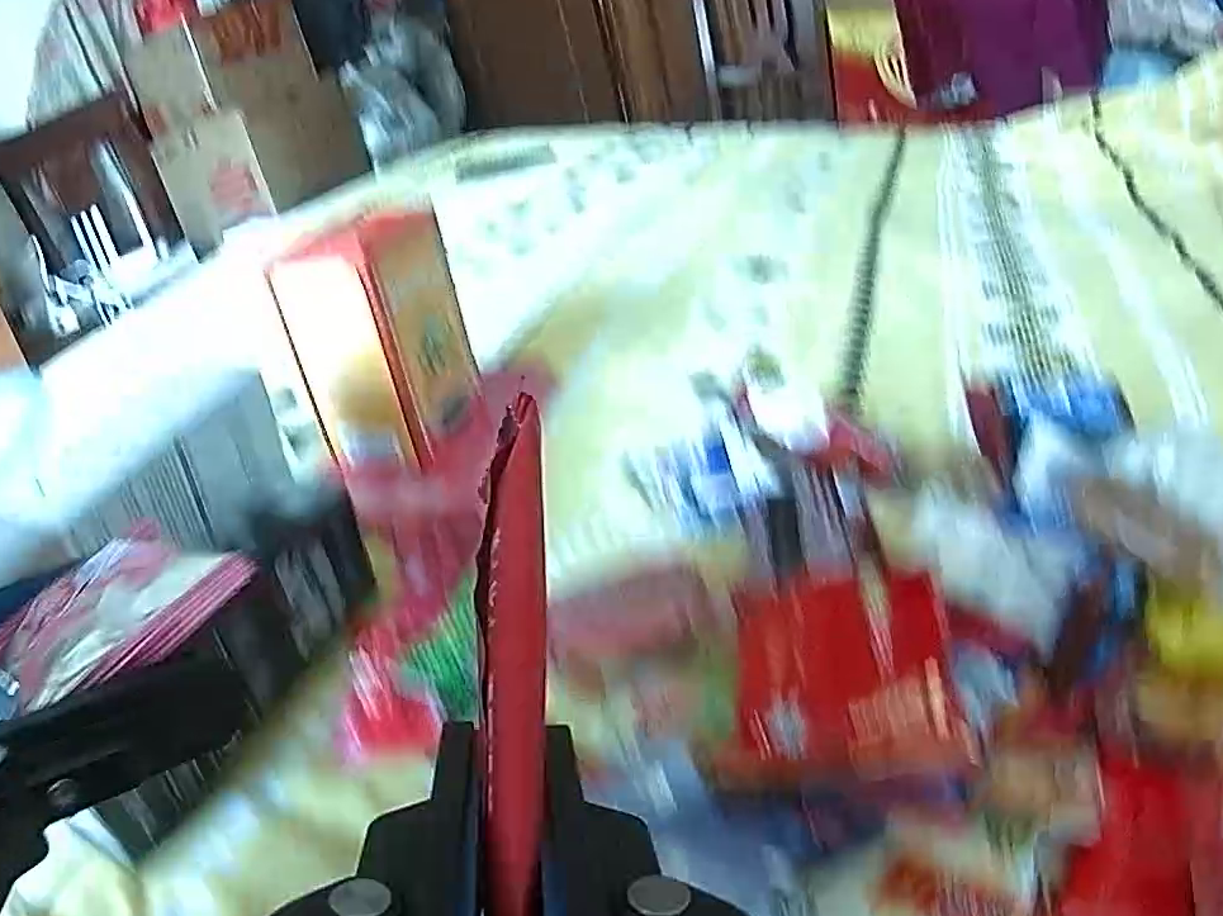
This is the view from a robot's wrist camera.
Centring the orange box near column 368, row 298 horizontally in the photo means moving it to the right.
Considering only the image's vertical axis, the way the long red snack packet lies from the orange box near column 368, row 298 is down.
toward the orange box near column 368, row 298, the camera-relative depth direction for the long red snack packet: farther
